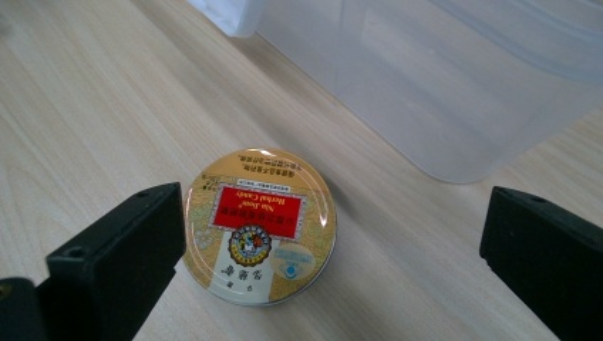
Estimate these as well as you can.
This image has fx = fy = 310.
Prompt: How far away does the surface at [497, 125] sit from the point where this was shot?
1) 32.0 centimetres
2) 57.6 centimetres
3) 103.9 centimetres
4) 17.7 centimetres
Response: 4)

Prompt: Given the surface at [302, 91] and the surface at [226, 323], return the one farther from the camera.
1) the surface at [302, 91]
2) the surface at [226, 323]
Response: 1)

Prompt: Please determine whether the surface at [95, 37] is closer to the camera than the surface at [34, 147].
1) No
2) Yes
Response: 1)

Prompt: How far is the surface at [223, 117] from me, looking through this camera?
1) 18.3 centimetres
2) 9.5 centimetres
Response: 1)

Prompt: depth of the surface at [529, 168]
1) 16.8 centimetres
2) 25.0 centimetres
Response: 1)

